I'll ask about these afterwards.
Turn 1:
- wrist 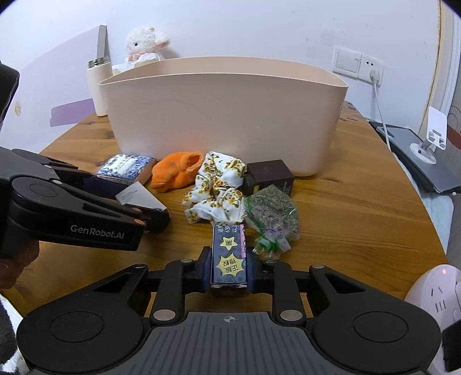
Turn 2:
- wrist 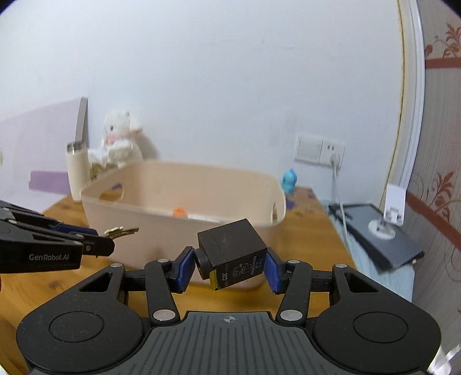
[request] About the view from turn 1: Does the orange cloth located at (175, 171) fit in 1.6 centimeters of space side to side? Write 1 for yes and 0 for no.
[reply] 0
